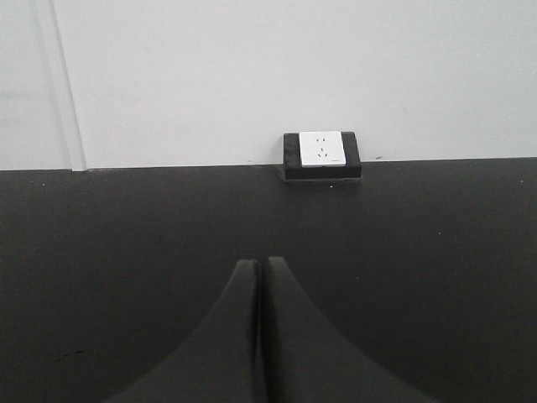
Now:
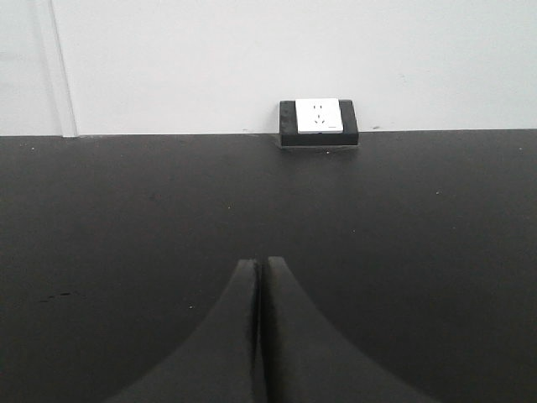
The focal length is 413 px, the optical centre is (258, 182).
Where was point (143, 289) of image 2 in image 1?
[152, 340]
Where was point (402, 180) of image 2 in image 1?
[404, 217]
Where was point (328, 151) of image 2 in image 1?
[331, 185]
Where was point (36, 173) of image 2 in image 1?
[46, 211]
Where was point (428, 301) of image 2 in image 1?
[430, 354]
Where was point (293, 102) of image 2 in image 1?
[296, 135]
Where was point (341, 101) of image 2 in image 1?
[343, 133]
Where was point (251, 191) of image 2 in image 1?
[256, 229]
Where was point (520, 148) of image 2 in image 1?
[522, 179]
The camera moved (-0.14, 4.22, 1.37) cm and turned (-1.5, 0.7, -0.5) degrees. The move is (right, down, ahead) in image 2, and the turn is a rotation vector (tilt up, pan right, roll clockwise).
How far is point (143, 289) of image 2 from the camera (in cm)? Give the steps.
Same point in image 1: (152, 340)
Lens distortion: small
Corrected for the turn = (152, 340) rotated by (1.5, -0.7, 0.5) degrees = (146, 327)
Shift in y = 327 - 289 = 38 px
Pixels from centre = 327 - 182 = 145 px
Depth = (focal length · move down - pixels from centre · move ahead) / shift = (413 · 4.22 - 145 · 1.37) / 38 = (1742.86 - 198.65) / 38 = 1544.21 / 38 = 40.6 cm
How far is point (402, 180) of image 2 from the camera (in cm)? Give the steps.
Same point in image 1: (404, 217)
Lens distortion: small
Corrected for the turn = (404, 217) rotated by (1.5, -0.7, 0.5) degrees = (398, 207)
Shift in y = 207 - 180 = 27 px
Pixels from centre = 207 - 182 = 25 px
Depth = (focal length · move down - pixels from centre · move ahead) / shift = (413 · 4.22 - 25 · 1.37) / 27 = (1742.86 - 34.25) / 27 = 1708.61 / 27 = 63.3 cm
